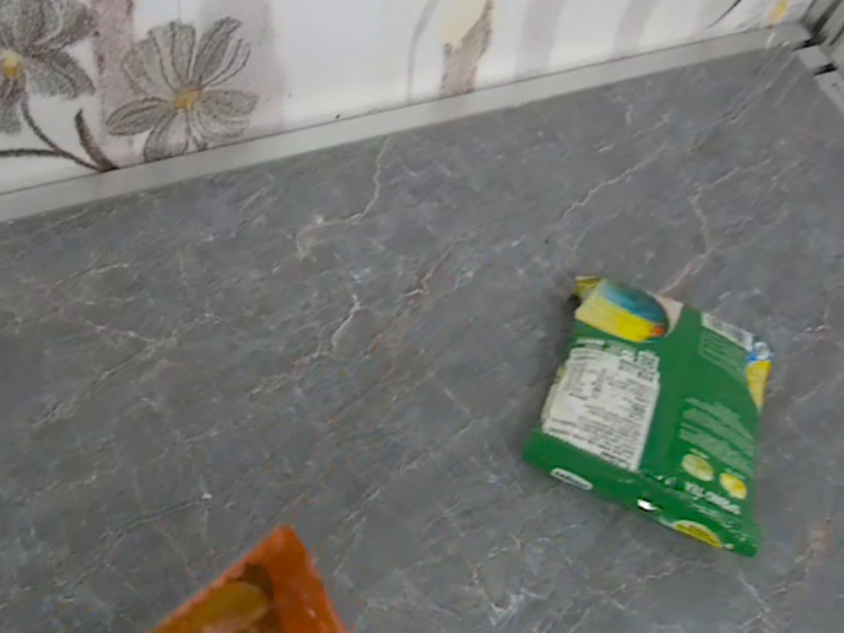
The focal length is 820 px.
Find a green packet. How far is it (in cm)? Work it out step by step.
Position in the image: (647, 428)
Edge pixels: (555, 379), (755, 442)
Size in pixels = √((755 - 555)² + (442 - 379)²) = 210 px
True size ≈ 12.3 cm
Distance = focal length · true size / size in pixels = 820 · 12.3 / 210 = 48.0 cm
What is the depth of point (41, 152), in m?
0.526
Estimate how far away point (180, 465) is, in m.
0.452
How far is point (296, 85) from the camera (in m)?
0.573
